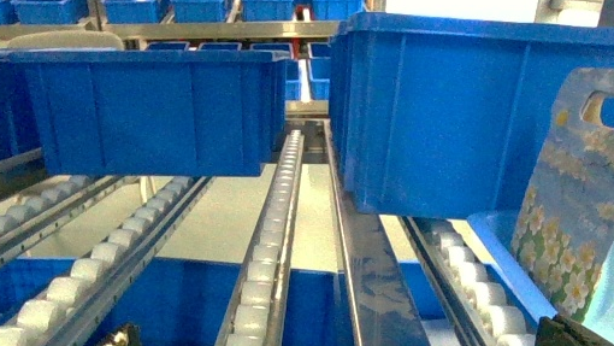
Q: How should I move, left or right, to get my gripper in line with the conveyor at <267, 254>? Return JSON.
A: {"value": "left"}
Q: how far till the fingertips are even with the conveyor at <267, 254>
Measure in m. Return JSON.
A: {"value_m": 0.276}
